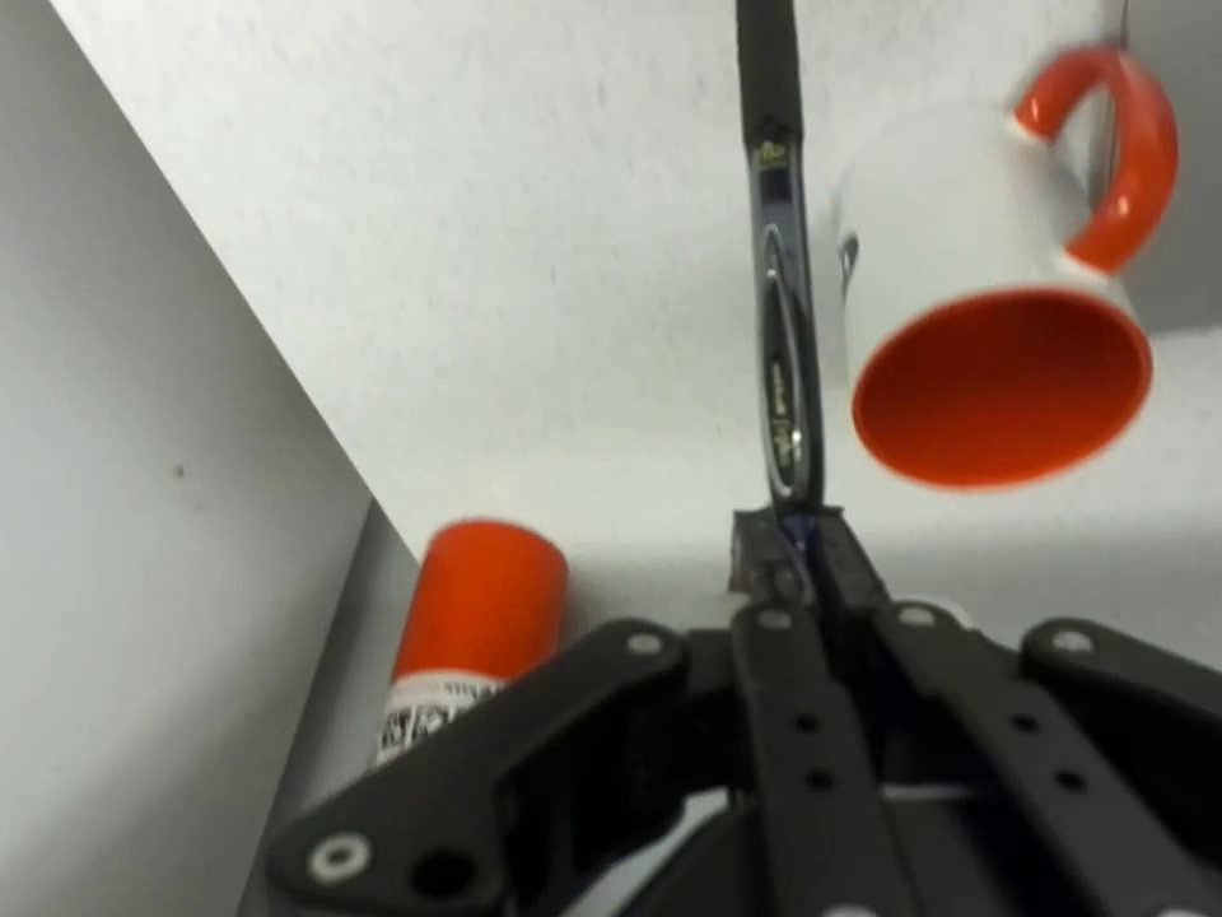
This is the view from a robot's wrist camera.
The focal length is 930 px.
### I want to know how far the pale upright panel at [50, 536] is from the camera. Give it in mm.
Around 385 mm.

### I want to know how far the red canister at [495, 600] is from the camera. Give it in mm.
Around 486 mm.

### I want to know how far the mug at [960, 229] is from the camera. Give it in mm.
Around 270 mm.

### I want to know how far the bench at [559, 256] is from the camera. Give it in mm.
Around 377 mm.

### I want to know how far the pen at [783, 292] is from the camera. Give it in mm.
Around 164 mm.

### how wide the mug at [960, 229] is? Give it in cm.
That'd be about 8.7 cm.

